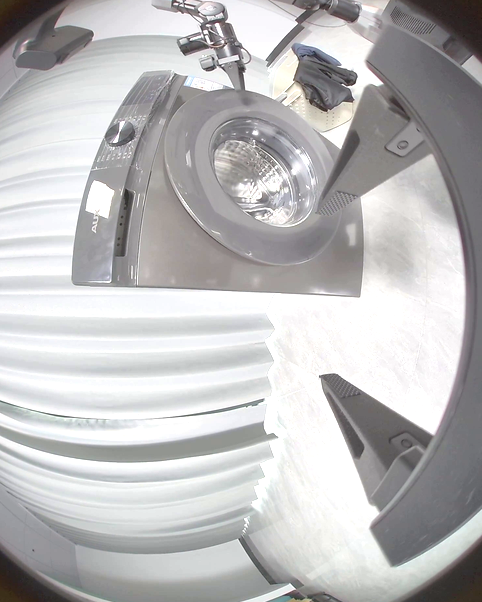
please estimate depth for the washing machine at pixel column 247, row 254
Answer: It's about 31.3 centimeters away.
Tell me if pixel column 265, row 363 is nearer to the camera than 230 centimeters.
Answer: yes
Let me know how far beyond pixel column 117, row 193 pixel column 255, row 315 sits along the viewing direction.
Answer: by 82.8 centimeters
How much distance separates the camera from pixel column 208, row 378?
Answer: Pixel column 208, row 378 sits about 89.6 centimeters away.
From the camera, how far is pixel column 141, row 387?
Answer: I'd estimate 74.7 centimeters.
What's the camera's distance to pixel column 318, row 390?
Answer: It's roughly 73.4 centimeters from the lens.
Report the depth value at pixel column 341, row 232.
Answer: 47.3 centimeters, roughly.
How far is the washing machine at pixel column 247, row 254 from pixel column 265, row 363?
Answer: Just about 87.3 centimeters.
